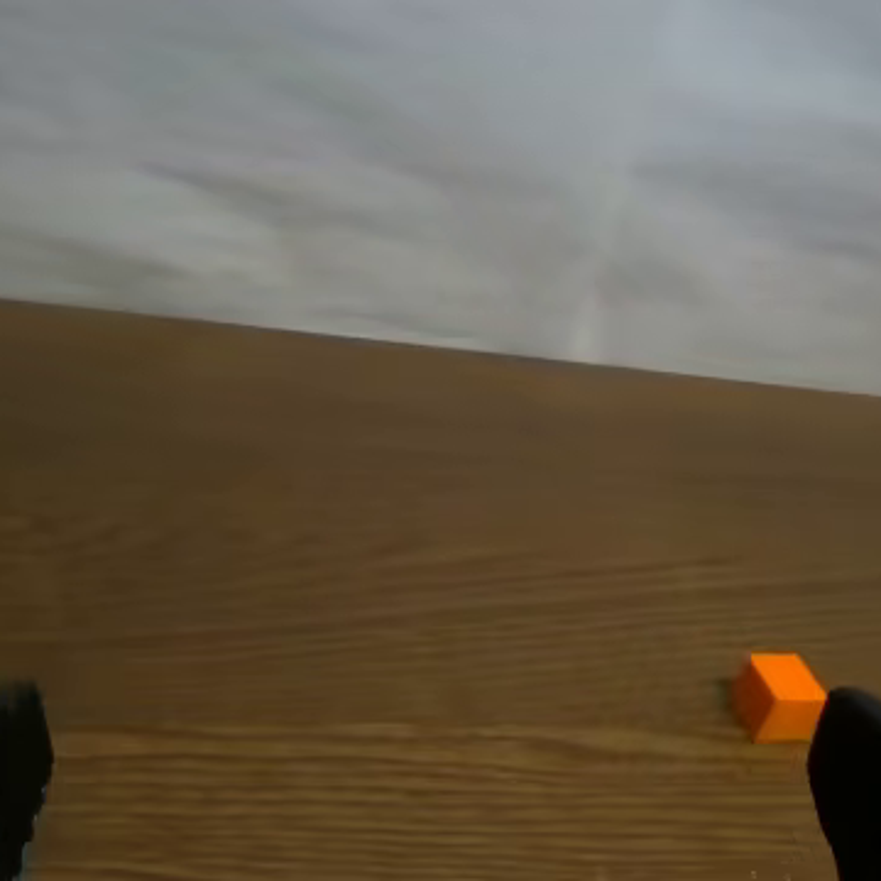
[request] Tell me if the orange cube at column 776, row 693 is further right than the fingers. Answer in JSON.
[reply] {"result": true}
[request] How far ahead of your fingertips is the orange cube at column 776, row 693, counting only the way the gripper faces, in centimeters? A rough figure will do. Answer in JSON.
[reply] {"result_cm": 19}
